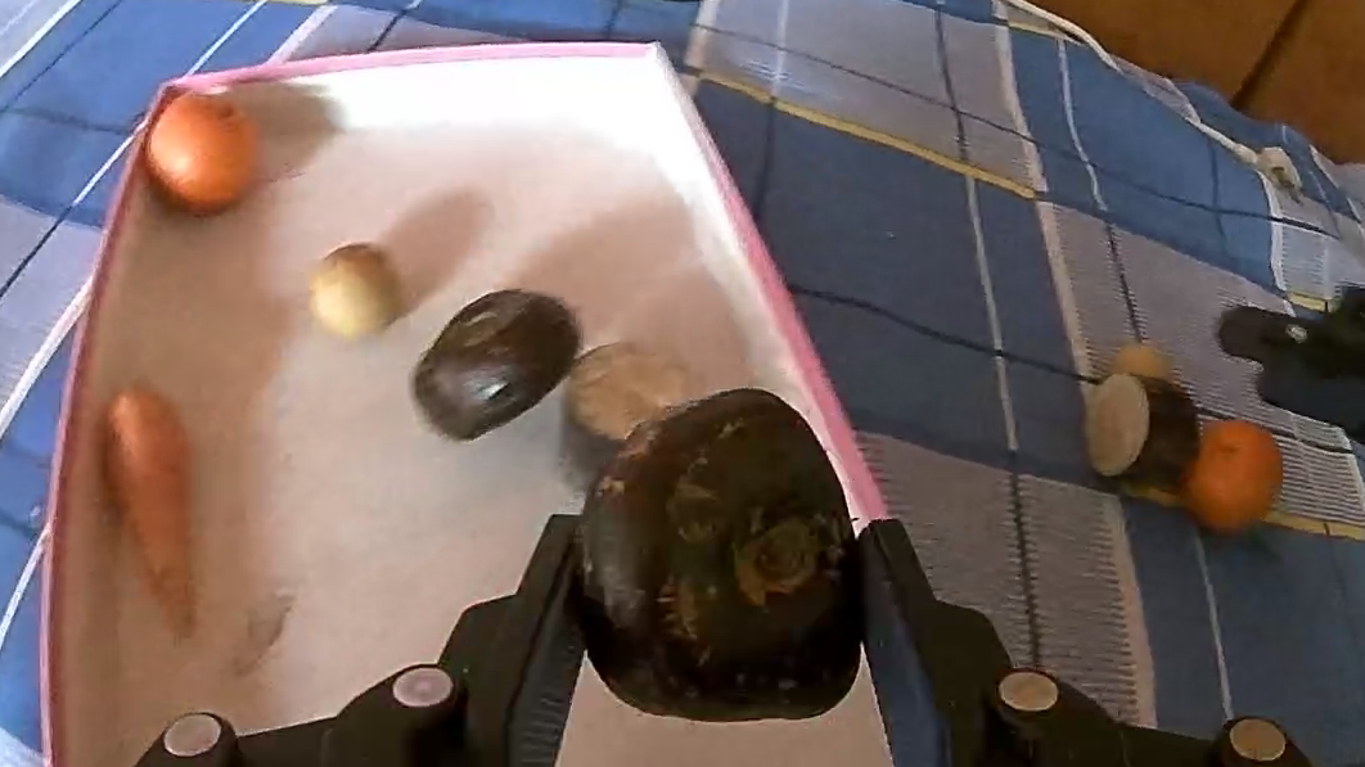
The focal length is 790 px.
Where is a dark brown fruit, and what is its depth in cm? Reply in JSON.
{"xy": [717, 567], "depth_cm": 9.6}
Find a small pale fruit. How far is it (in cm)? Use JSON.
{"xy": [357, 290], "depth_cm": 19.7}
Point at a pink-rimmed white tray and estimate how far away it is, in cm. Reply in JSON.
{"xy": [717, 189], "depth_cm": 24.4}
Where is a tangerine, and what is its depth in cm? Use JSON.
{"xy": [1231, 477], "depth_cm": 22.9}
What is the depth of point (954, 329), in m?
0.279
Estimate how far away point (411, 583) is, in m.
0.171
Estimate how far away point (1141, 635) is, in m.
0.210
